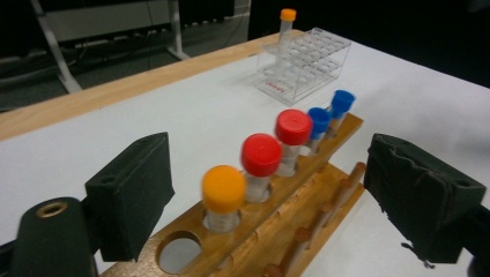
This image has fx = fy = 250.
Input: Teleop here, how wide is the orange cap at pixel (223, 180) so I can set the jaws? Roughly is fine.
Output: Roughly 0.02 m
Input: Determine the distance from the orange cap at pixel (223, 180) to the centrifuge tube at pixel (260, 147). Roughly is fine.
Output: Roughly 0.03 m
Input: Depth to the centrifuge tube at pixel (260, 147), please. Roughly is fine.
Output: Roughly 0.13 m
